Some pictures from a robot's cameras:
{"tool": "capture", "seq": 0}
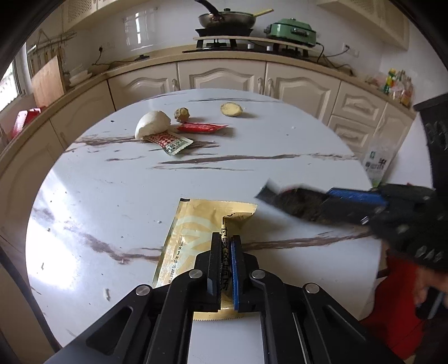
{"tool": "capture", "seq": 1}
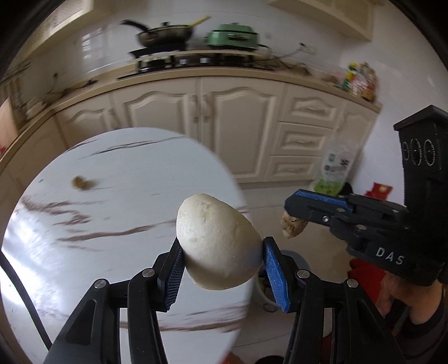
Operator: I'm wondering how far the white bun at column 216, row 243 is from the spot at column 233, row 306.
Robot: That's roughly 10.2 centimeters.
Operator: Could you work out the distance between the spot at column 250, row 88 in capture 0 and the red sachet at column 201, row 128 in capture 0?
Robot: Estimated: 65.5 centimeters.
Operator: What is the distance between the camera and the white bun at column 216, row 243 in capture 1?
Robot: It's about 10.0 centimeters away.
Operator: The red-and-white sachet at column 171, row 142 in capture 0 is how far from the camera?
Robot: Estimated at 24.6 centimeters.
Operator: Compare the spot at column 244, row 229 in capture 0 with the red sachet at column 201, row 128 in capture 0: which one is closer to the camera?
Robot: The spot at column 244, row 229 in capture 0 is closer to the camera.
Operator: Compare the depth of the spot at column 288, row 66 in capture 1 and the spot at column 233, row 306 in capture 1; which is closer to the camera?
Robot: the spot at column 233, row 306 in capture 1
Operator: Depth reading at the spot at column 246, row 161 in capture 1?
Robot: It's roughly 105.7 centimeters from the lens.
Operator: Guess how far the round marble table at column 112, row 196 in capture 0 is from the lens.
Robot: I'd say 19.4 centimeters.
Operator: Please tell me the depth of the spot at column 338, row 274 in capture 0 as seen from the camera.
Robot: Roughly 12.8 centimeters.
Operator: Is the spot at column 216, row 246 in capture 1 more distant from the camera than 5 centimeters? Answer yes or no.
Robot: yes
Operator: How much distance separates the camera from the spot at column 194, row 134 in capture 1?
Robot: Maybe 87.6 centimeters.
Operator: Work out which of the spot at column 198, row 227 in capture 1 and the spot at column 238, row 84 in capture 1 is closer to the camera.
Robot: The spot at column 198, row 227 in capture 1, I think.
